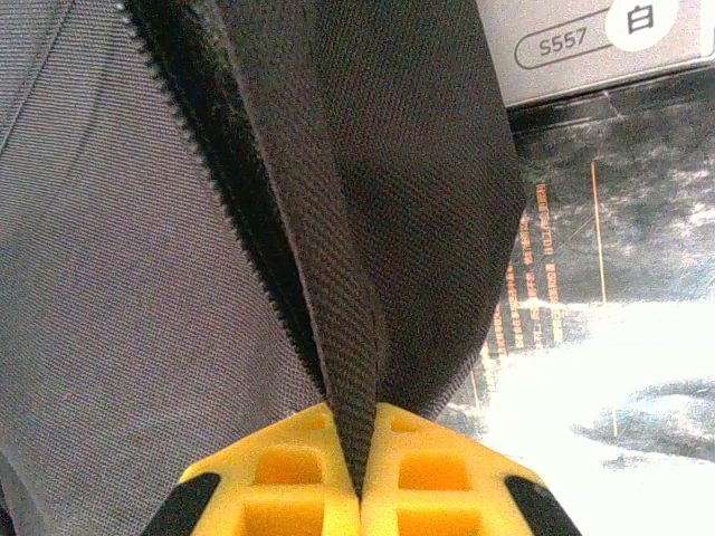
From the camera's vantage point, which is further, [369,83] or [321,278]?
[369,83]

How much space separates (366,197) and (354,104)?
0.075 ft

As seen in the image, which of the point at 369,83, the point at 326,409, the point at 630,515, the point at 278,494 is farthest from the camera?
the point at 630,515

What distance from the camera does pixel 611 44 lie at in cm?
12.3

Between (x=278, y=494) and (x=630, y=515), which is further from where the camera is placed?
(x=630, y=515)

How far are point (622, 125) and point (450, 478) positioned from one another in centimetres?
11.5

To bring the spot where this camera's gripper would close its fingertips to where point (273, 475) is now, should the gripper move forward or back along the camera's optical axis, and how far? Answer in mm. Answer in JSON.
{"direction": "back", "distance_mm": 22}

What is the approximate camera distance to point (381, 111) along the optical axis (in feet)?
0.361

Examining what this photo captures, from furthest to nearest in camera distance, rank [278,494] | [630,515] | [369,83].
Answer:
[630,515], [369,83], [278,494]

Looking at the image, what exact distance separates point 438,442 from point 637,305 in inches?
4.29

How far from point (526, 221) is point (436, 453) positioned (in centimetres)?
10.6

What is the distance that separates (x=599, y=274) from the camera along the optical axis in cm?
14.8

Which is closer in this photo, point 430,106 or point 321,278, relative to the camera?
point 321,278

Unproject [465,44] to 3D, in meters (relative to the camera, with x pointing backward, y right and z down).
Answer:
(-0.127, 0.033, -0.065)

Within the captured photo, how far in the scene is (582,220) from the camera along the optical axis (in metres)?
0.144

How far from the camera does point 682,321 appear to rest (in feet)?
0.458

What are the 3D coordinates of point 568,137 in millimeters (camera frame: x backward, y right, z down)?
(-138, 68, -41)

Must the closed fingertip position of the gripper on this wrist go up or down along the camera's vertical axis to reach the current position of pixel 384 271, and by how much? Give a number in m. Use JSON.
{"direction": "up", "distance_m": 0.033}

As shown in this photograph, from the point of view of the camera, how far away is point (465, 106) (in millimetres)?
125

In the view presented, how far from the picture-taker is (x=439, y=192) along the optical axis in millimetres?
116

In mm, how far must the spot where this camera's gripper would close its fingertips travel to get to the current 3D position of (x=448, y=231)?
55

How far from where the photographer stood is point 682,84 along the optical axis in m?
0.118

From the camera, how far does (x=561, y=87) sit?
0.134m

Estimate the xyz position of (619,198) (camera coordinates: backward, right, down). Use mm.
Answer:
(-136, 83, -21)

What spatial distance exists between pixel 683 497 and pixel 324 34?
0.677 feet

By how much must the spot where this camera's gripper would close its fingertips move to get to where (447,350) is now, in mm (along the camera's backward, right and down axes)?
(-25, 24, -11)

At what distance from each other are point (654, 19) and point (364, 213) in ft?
0.309
